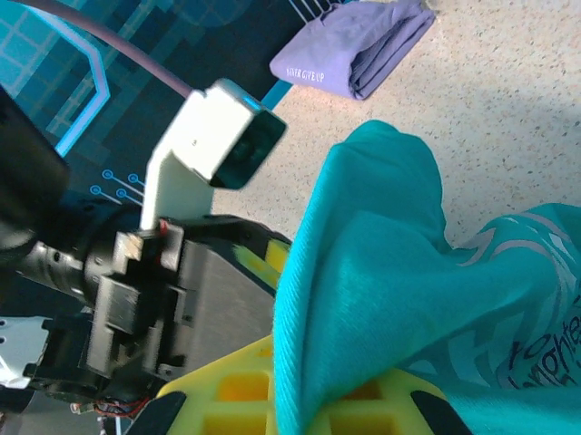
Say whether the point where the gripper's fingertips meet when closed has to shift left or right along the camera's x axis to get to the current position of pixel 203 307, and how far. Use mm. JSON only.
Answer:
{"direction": "left", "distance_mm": 35}

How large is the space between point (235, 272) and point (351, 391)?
7.2 centimetres

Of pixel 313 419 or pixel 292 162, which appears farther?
pixel 292 162

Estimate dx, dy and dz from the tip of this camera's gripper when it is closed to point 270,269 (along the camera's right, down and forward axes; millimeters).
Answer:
(-11, -14, 58)

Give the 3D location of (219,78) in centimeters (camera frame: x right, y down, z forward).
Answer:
(-13.1, -25.7, 63.7)

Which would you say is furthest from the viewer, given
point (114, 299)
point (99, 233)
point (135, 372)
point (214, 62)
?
point (214, 62)

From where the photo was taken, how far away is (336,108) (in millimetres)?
503

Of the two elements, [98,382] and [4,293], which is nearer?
[4,293]

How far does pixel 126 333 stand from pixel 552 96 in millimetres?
372

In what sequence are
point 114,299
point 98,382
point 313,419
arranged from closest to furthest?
point 313,419, point 114,299, point 98,382

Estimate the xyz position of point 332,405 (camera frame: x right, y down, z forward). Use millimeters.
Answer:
(7, 31, 59)

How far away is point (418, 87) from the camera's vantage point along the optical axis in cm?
41.9

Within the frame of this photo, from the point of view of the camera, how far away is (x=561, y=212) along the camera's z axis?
23.9cm

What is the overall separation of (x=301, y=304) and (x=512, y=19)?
454 mm

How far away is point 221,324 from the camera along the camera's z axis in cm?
13.2

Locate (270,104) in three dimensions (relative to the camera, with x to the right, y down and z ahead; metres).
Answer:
(-0.038, -0.213, 0.647)

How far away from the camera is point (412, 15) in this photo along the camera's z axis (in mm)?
457

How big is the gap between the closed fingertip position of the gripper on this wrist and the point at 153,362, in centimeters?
8.2

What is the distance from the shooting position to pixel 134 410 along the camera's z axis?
0.44m

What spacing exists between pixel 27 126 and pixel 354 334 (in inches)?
6.70

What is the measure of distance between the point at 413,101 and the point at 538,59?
0.12 meters

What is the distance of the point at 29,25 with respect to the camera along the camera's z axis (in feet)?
1.62

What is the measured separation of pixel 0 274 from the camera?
0.606 ft

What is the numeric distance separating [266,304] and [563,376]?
0.17 meters

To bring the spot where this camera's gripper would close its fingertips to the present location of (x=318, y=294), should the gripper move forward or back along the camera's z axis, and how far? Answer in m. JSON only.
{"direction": "back", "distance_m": 0.021}

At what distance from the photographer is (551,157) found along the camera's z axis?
28.5 cm

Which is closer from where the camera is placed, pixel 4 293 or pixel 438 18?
pixel 4 293
